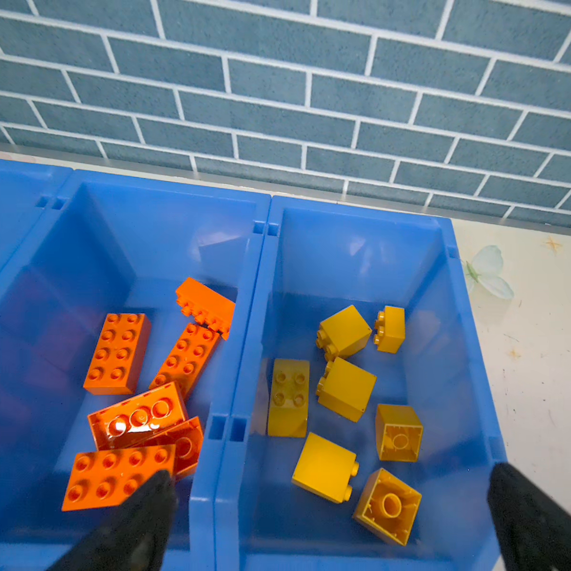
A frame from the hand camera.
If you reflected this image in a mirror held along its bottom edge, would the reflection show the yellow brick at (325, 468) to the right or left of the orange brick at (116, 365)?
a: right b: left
a

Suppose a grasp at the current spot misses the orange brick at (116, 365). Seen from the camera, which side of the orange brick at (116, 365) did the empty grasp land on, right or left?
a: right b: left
a

